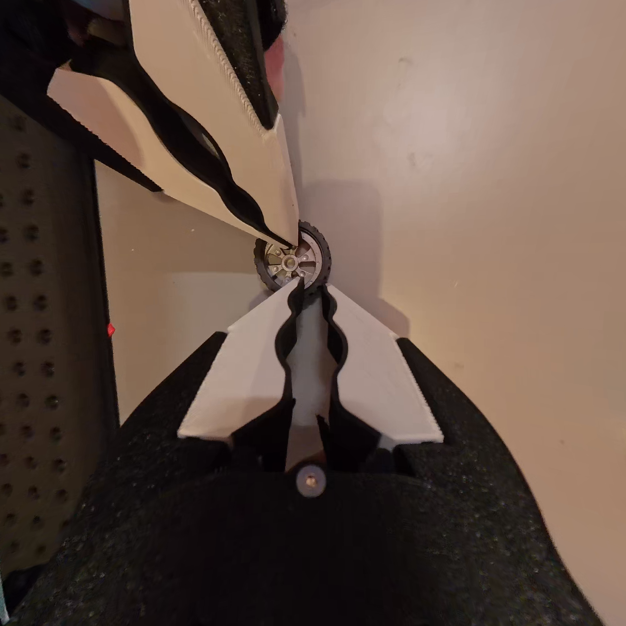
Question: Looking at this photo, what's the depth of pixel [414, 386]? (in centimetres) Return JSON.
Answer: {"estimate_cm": 7.6}

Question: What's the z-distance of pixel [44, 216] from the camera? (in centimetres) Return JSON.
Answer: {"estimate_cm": 16.1}

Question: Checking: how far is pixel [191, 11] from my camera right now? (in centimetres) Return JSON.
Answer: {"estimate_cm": 6.5}

